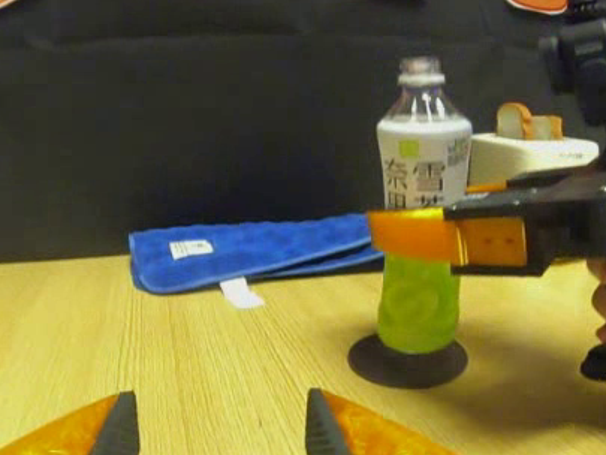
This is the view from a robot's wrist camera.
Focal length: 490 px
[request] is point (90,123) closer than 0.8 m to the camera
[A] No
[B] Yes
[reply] [B] Yes
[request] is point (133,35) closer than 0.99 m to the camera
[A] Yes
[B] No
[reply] [A] Yes
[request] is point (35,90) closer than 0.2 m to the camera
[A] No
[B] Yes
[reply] [A] No
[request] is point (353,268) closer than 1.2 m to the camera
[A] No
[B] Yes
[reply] [B] Yes
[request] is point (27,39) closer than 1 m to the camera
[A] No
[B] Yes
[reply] [B] Yes
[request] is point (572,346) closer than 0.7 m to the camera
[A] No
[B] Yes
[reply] [B] Yes
